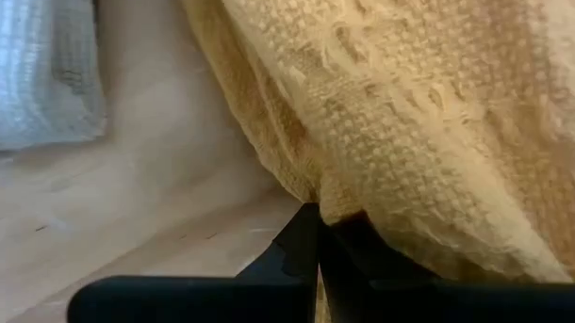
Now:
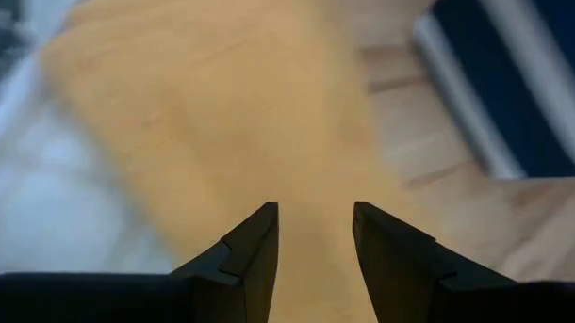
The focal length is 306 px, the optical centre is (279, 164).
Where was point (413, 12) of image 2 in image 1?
out of view
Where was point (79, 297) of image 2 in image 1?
on the gripper
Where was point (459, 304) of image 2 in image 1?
on the gripper
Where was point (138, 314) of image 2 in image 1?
on the gripper
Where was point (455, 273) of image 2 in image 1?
on the gripper
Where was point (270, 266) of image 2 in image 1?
on the gripper
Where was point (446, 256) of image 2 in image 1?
on the gripper
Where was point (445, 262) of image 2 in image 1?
on the gripper
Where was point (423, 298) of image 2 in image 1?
on the gripper
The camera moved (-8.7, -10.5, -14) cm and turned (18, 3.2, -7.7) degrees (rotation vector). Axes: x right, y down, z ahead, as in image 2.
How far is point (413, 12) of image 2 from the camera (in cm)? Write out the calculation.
In image 1: out of view, so can't triangulate
Depth by eye ~ 39.7 cm
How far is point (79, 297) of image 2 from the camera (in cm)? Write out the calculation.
In image 1: it moves with the camera, so can't triangulate
Depth by eye ~ 3.6 cm
